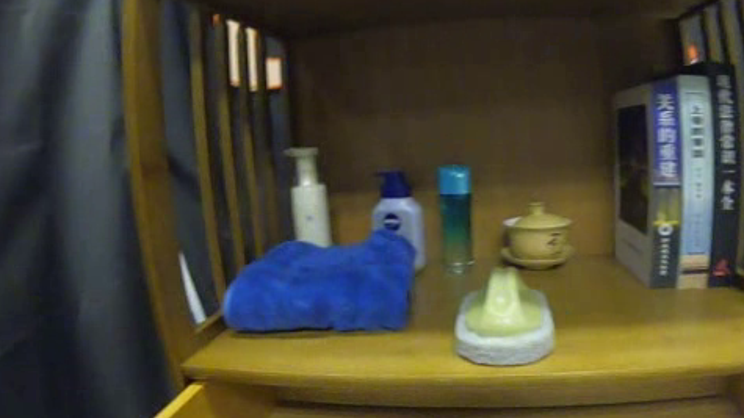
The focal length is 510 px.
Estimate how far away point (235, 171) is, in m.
0.522
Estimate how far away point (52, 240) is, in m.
0.899
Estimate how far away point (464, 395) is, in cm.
52.4
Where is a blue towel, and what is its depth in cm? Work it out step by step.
Pixel: (309, 288)
Opposite edges: (232, 283), (412, 280)
Size in pixels = sqrt((412 - 232)**2 + (283 - 280)**2) = 180 px
Physical size ~ 16.5 cm
Distance = focal length * physical size / size in pixels = 510 * 16.5 / 180 = 46.8 cm
